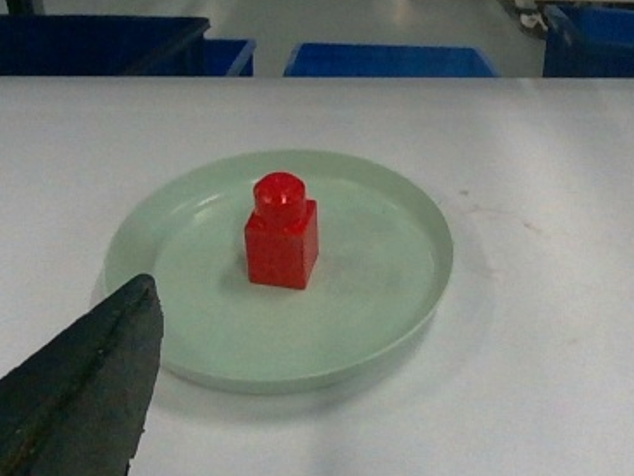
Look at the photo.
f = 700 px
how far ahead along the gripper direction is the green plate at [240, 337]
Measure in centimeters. 16.4 centimeters
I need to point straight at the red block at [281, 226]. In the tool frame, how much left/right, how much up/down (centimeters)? left: 6.4 centimeters, then down: 13.8 centimeters
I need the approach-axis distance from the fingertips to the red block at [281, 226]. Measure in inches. 7.9 inches
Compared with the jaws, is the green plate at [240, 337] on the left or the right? left
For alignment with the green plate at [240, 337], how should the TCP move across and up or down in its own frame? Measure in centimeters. left: 8.2 centimeters, then down: 17.8 centimeters
